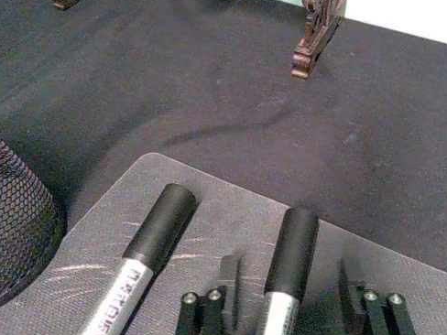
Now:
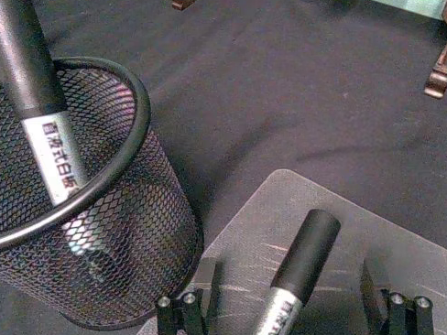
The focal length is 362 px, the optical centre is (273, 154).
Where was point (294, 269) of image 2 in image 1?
[144, 240]
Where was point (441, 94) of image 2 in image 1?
[306, 74]
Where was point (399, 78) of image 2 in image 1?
[270, 62]
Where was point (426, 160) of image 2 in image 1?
[286, 133]
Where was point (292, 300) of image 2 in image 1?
[140, 268]
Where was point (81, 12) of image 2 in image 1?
out of view
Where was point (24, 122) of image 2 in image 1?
out of view
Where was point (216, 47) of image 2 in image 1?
[97, 44]
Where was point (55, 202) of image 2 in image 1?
out of view
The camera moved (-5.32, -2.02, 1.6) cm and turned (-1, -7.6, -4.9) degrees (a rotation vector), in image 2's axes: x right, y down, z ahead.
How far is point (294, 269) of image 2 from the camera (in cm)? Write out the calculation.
Same point in image 1: (144, 240)
Lens distortion: small
With the camera's turn undone = (144, 240) rotated by (1, 7.6, 4.9) degrees = (190, 221)
Shift in x = 190 - 294 = -104 px
Pixels from centre = 190 - 273 = -83 px
Depth = (focal length * move right - pixels from centre * move ahead) / shift = (362 * (-5.32) - (-83) * 1.6) / (-104) = (-1925.84 - (-132.8)) / (-104) = -1793.04 / (-104) = 17.2 cm
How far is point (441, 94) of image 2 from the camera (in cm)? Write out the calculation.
Same point in image 1: (306, 74)
Lens distortion: small
With the camera's turn undone = (306, 74) rotated by (1, 7.6, 4.9) degrees = (363, 71)
Shift in x = 363 - 441 = -78 px
Pixels from centre = 363 - 273 = 90 px
Depth = (focal length * move right - pixels from centre * move ahead) / shift = (362 * (-5.32) - 90 * 1.6) / (-78) = (-1925.84 - 144) / (-78) = -2069.84 / (-78) = 26.5 cm
